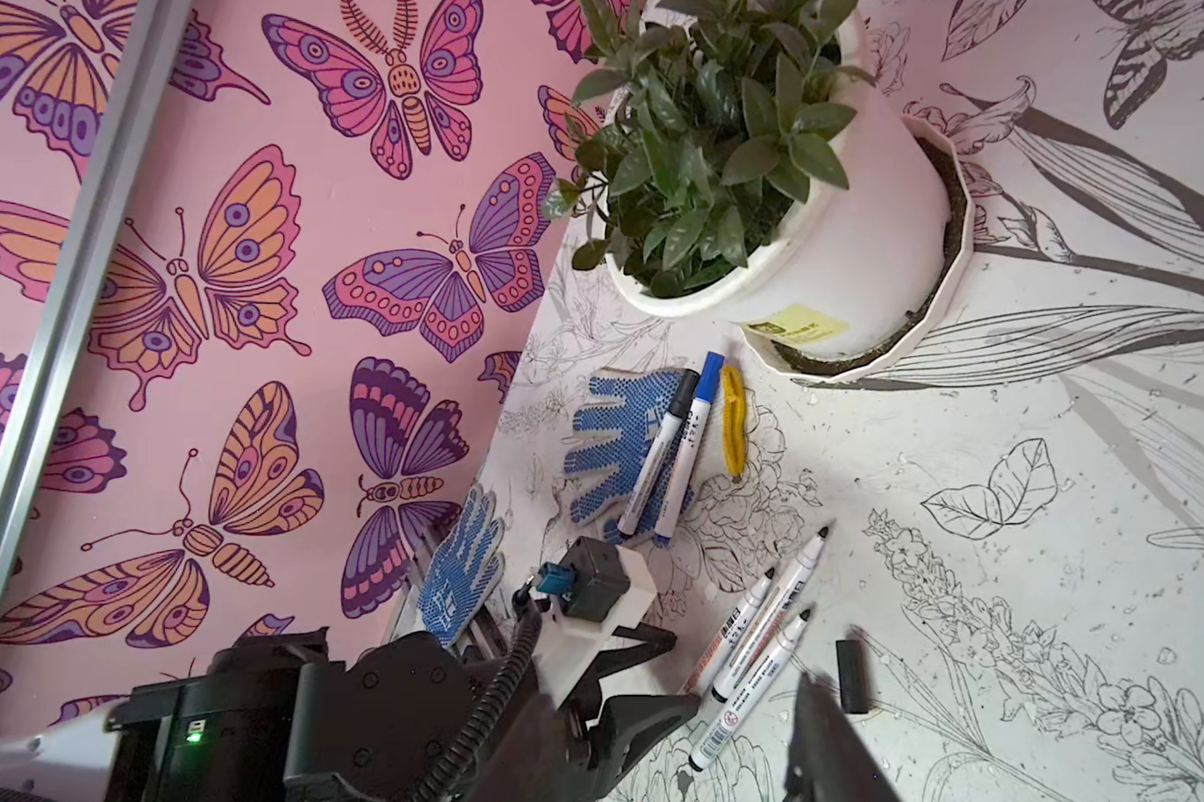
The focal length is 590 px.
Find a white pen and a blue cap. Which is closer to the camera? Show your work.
White pen: pixel (763, 675), depth ≈ 35.4 cm
Blue cap: pixel (716, 361), depth ≈ 43.6 cm
Comparison: 35.4 < 43.6
Answer: white pen
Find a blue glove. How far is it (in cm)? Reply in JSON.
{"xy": [464, 569], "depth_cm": 67.3}
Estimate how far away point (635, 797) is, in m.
0.420
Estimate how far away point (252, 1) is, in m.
0.542
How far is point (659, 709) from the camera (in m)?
0.359
